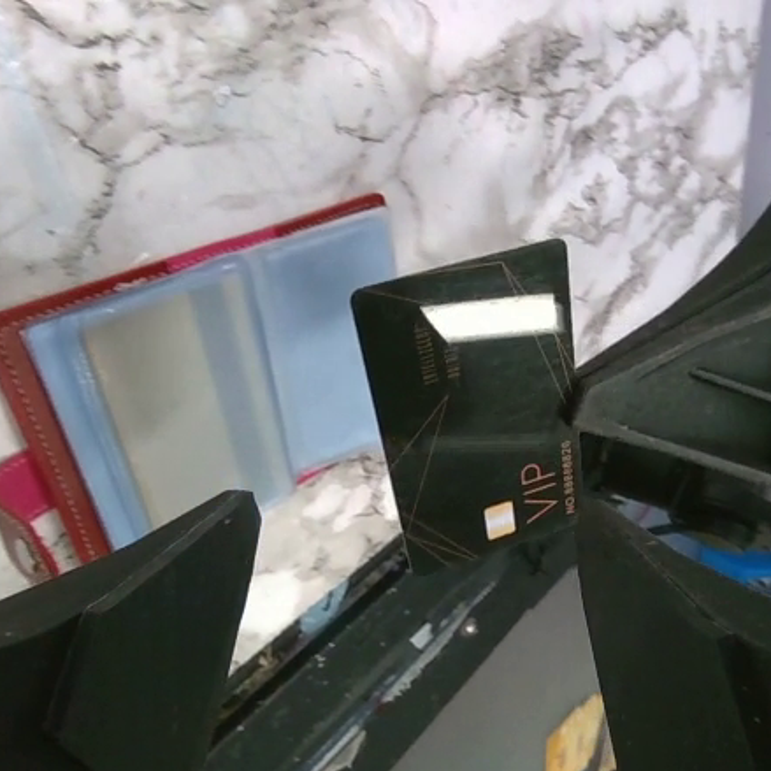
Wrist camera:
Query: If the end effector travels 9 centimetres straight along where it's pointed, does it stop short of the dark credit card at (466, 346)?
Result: Nope
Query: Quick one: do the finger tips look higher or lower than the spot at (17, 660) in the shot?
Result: Higher
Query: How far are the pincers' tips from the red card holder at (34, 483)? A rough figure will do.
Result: Around 0.13 metres
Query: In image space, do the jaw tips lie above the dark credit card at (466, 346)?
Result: Nope
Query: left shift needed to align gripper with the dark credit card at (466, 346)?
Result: Nope
